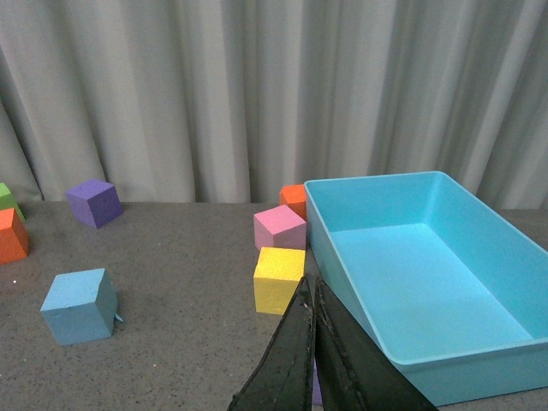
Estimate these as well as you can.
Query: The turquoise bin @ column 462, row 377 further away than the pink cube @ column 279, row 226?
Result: No.
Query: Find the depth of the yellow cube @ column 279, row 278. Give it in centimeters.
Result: 39.8
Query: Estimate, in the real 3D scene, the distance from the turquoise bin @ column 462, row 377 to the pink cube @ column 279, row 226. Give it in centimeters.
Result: 28.4
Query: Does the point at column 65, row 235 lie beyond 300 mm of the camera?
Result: Yes.
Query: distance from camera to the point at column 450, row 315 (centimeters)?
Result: 43.4
